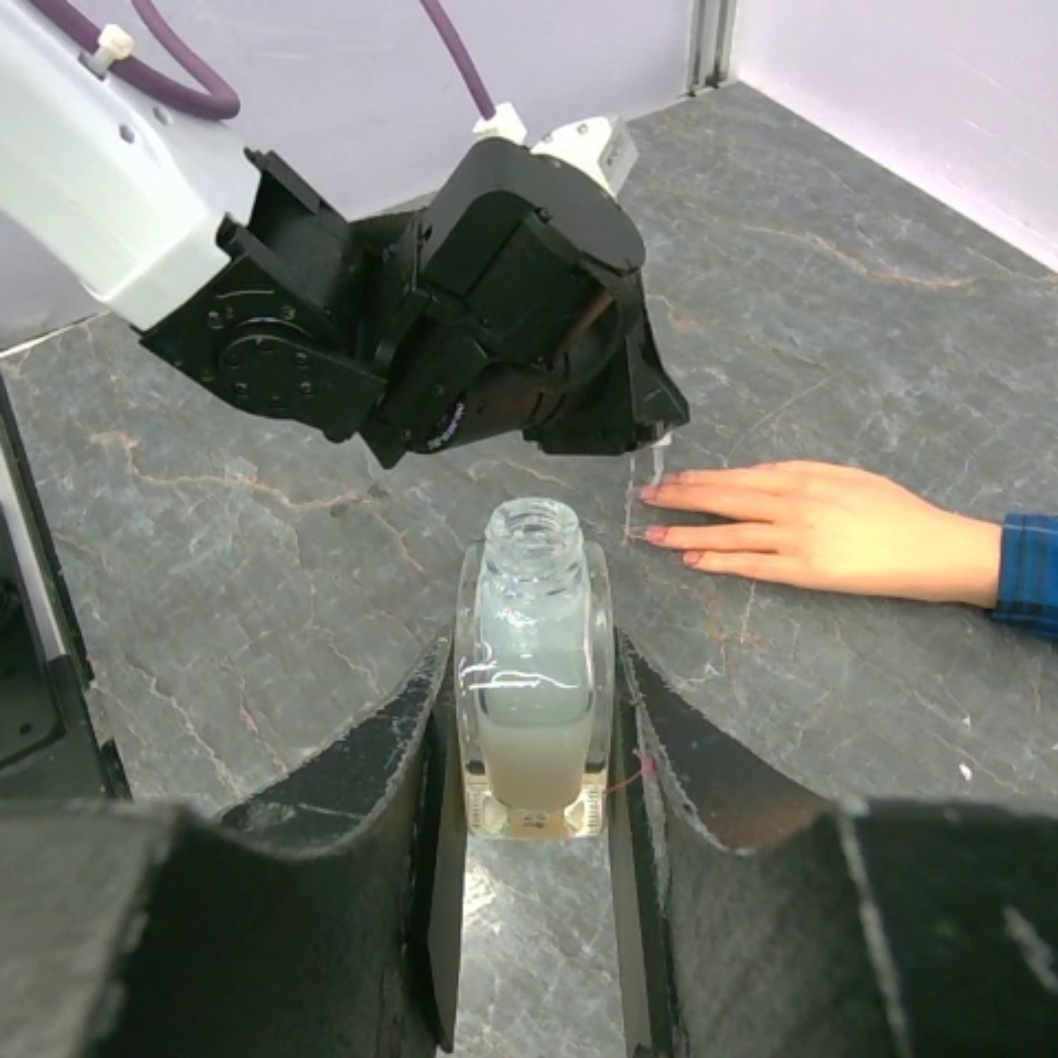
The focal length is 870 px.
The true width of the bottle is 2.1 cm.
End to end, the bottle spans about 4.9 cm.
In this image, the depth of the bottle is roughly 11.3 cm.
